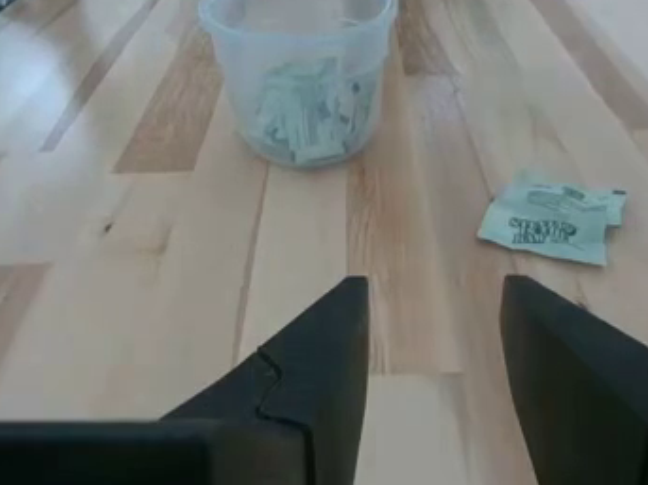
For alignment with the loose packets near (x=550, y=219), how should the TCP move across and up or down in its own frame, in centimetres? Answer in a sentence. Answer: To center the loose packets near (x=550, y=219) on the tool axis, the gripper moves 7.6 centimetres right and 6.7 centimetres down.
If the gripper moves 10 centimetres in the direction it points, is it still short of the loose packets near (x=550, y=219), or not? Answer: Yes.
